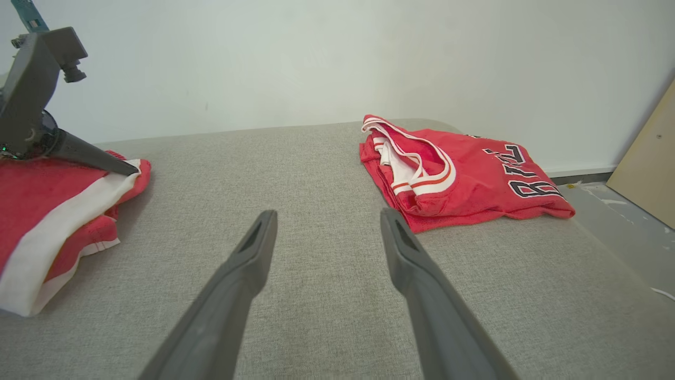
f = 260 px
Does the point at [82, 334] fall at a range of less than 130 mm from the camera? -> no
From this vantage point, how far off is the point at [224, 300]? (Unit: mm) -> About 68 mm from the camera.
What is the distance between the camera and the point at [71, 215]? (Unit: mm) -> The camera is 193 mm from the point at [71, 215].
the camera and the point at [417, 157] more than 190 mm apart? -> yes
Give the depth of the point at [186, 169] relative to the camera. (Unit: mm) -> 321 mm from the camera.
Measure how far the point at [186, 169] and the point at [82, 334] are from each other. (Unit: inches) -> The distance is about 8.1 in.
